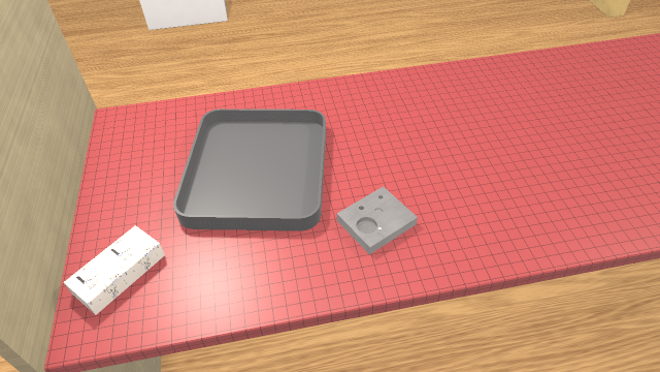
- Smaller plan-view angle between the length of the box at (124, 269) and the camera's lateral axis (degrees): 53°
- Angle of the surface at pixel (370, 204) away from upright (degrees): 89°
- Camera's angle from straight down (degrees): 43°
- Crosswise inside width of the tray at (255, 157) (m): 0.26 metres
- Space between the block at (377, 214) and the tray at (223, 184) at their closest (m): 0.03 metres
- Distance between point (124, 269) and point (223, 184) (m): 0.25 metres
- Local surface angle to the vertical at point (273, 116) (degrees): 3°
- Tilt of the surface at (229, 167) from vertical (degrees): 90°
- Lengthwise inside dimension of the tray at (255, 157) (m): 0.30 metres
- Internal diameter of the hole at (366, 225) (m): 0.04 metres
